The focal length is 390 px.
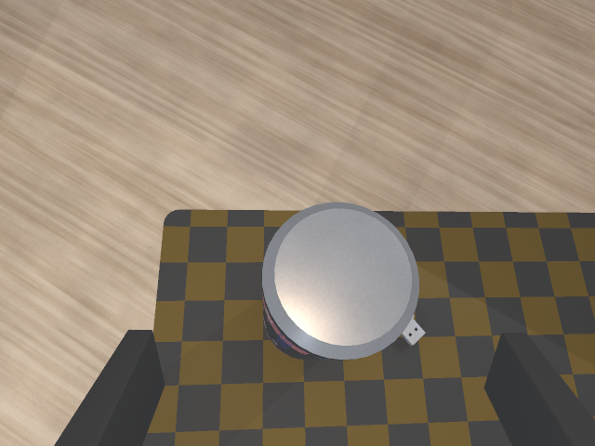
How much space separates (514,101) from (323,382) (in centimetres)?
27.0

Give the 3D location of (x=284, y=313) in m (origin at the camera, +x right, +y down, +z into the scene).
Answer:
(-0.004, 0.028, 0.122)

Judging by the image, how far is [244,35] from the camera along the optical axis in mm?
325

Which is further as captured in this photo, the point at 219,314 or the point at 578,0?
the point at 578,0

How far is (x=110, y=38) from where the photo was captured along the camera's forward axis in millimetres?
313

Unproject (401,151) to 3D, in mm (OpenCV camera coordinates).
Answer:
(79, -54, 300)

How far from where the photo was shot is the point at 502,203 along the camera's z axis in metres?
0.292

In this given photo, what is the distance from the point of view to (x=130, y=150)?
28.3cm

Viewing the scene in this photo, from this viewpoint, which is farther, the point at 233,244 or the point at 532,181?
the point at 532,181

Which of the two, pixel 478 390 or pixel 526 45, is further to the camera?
pixel 526 45

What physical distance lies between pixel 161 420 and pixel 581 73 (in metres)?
0.421

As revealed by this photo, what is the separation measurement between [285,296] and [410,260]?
0.044 m

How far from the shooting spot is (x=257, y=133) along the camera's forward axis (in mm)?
295

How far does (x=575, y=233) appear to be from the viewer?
0.288 m

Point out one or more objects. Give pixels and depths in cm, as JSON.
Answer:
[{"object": "can", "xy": [337, 283], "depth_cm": 12.6}]

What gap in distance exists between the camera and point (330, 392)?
0.239m

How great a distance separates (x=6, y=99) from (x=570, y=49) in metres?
0.464

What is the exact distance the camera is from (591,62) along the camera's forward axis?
1.130 ft
